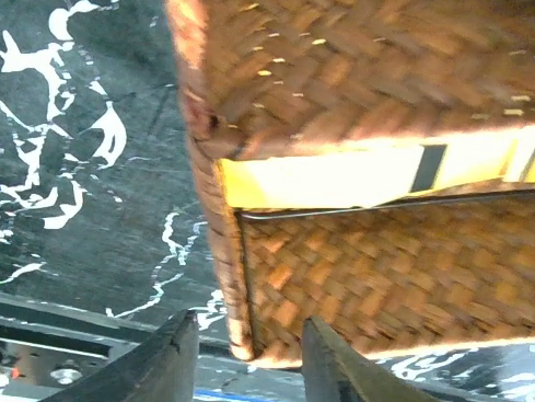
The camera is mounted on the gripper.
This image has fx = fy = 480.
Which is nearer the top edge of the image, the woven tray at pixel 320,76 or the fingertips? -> The woven tray at pixel 320,76
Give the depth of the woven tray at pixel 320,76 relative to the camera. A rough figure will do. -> 10 cm
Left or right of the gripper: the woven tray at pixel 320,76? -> Right
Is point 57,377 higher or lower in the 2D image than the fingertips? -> Lower
